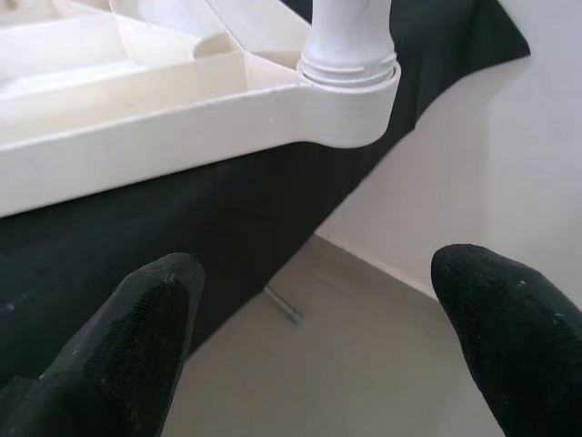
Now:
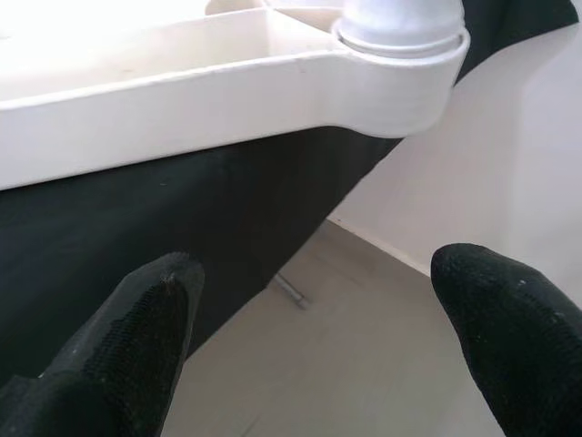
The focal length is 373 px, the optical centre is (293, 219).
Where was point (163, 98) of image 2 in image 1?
[167, 126]
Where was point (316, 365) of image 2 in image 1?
[309, 377]
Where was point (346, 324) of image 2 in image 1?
[338, 337]
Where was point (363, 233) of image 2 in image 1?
[352, 249]
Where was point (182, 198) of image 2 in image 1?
[182, 206]
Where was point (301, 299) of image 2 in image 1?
[293, 312]
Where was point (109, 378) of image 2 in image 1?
on the gripper
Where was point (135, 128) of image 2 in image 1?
[144, 150]
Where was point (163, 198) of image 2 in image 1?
[167, 206]
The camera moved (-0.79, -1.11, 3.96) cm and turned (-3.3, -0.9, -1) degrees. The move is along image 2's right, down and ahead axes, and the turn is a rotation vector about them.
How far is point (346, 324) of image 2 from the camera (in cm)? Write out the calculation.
Match in image 1: (338, 337)
Lens distortion: small
Without the rotation = (338, 337) rotated by (3.3, 0.9, 1) degrees = (341, 315)
Disparity in y = 315 − 324 = -9 px, too small to triangulate
Depth by eye ≈ 85.1 cm
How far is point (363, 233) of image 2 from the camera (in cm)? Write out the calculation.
Match in image 1: (352, 249)
Lens distortion: small
Without the rotation = (352, 249) rotated by (3.3, 0.9, 1) degrees = (357, 229)
Disparity in x = 357 − 363 = -6 px, too small to triangulate
Depth by eye ≈ 94.5 cm
